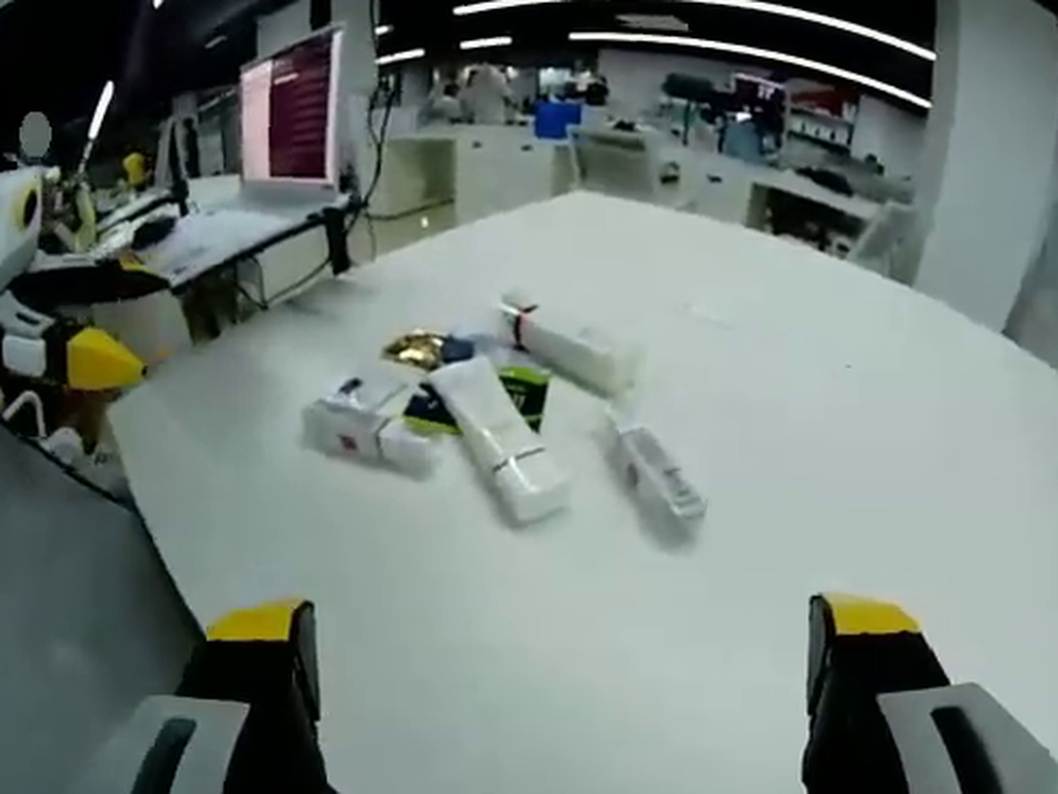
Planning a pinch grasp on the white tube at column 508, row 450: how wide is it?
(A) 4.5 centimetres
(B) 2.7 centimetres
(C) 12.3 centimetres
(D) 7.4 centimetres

(A)

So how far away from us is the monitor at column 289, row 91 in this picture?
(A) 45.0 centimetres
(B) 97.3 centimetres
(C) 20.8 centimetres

(A)

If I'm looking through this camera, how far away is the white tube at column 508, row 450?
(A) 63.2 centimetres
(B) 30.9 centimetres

(B)

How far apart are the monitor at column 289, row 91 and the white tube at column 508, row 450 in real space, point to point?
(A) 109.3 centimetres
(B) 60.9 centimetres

(B)

